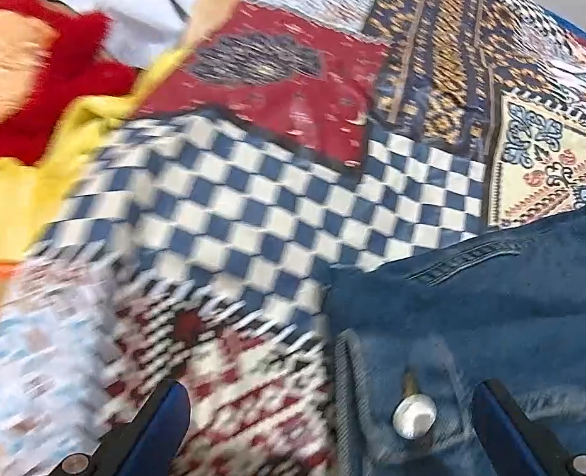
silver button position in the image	(415, 417)
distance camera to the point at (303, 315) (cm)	19.9
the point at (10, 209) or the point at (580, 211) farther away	point at (580, 211)
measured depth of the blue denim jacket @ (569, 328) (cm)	15.9
